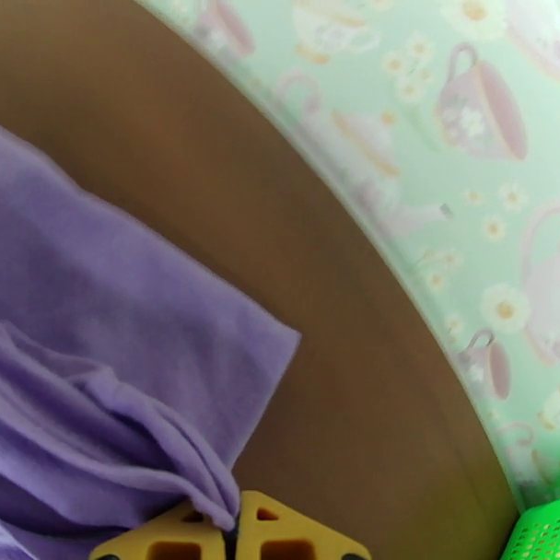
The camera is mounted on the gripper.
To be level with the purple garment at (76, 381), the gripper must still advance 2.3 cm.
To line up on the purple garment, the camera view shows the gripper should go up.
Laterally, the purple garment lies away from the gripper tips by 4.8 cm to the left.
